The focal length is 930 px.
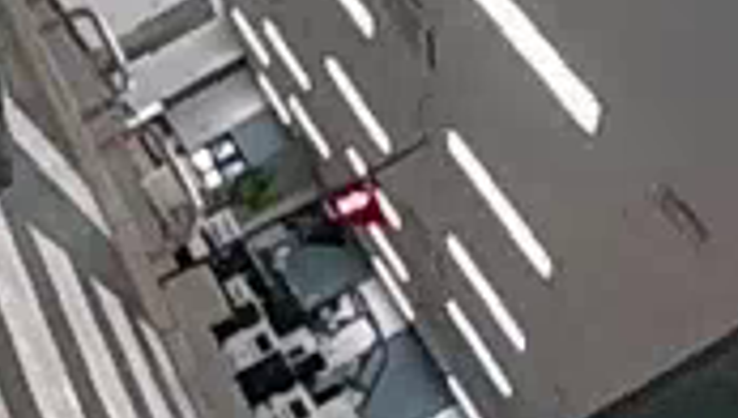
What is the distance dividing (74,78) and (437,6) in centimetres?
335.6

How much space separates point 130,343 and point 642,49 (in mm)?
3286

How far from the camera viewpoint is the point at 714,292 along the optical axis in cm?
461.0

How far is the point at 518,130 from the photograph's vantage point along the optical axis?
5662 millimetres

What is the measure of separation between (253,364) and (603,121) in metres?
5.665

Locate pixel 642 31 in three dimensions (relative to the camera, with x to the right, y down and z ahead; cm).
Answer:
(104.2, -70.6, 386.9)

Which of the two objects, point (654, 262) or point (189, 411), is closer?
point (654, 262)

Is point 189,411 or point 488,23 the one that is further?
point 189,411

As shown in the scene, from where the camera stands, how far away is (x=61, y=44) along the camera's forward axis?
7.395 m

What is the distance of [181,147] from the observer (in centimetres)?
794.9

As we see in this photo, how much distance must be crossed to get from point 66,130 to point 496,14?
364.4 cm

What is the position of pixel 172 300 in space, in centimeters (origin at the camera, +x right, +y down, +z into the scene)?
(-151.4, 70.5, 704.2)

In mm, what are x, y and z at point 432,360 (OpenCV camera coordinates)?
(565, 1476, 9610)

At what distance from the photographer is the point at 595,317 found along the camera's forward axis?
6245 mm

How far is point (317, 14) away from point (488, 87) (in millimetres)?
2125

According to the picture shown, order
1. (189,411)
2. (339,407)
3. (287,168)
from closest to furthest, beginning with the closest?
(189,411)
(287,168)
(339,407)

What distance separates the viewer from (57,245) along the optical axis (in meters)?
4.931

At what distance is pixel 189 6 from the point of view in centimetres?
772.7

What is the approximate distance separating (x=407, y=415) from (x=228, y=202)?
3055 millimetres

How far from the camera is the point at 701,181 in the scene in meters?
4.129

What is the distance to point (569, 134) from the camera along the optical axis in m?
5.038

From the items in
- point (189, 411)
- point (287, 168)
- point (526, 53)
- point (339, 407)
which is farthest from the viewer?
point (339, 407)
